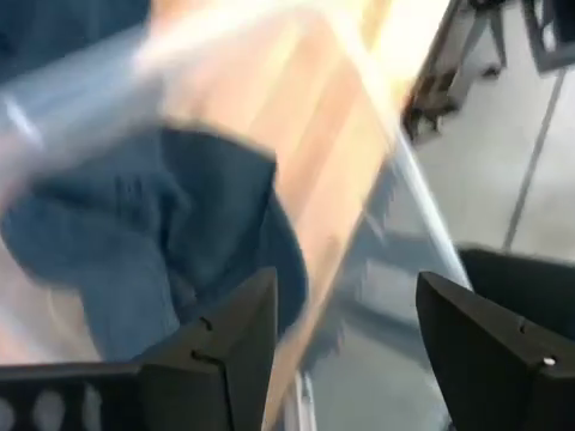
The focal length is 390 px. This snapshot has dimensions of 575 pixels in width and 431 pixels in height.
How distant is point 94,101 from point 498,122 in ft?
6.771

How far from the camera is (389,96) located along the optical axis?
393 mm

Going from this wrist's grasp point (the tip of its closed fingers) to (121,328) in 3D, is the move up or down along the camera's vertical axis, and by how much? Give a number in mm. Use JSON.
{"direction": "down", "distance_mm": 53}

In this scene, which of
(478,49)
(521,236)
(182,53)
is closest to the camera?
(182,53)

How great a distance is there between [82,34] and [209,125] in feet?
0.312

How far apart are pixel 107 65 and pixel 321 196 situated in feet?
0.636

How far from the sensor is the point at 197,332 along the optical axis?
0.070 meters

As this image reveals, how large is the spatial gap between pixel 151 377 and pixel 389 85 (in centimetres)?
40.2

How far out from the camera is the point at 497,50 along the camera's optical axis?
1.817m

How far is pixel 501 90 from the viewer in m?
1.879

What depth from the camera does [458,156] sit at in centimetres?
173.6

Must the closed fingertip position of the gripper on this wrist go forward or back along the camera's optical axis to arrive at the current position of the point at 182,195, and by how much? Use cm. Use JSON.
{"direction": "forward", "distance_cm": 17.3}

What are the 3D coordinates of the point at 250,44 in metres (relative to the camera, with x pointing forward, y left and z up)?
(0.312, 0.028, 0.136)

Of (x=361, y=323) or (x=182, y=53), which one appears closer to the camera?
(x=182, y=53)

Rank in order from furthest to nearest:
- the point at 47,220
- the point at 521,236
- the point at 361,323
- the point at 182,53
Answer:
the point at 521,236, the point at 361,323, the point at 182,53, the point at 47,220

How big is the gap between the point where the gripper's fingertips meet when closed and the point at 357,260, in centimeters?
27.9

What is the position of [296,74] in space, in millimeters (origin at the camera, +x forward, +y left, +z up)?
(335, -8, 121)

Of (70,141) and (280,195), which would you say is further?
(280,195)

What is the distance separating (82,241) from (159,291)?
0.058m

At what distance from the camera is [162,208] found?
0.278 meters

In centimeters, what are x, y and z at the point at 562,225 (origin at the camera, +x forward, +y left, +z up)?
(233.9, -176.4, -6.5)

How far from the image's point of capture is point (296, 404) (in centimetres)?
33.6

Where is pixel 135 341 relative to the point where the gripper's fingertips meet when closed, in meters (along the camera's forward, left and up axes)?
(0.153, 0.118, -0.063)

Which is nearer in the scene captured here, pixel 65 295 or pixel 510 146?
pixel 65 295

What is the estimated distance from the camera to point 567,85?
7.374 ft

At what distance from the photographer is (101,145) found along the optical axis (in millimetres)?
262

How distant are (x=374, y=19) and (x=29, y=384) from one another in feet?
1.354
